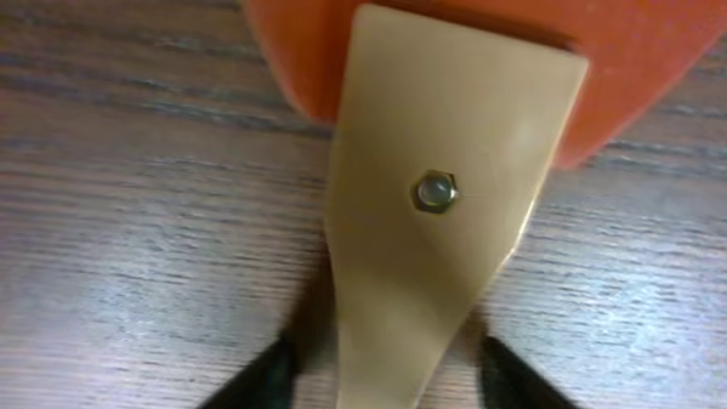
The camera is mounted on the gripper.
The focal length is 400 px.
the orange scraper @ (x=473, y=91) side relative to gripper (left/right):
Right
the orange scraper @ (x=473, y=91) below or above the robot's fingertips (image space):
Above
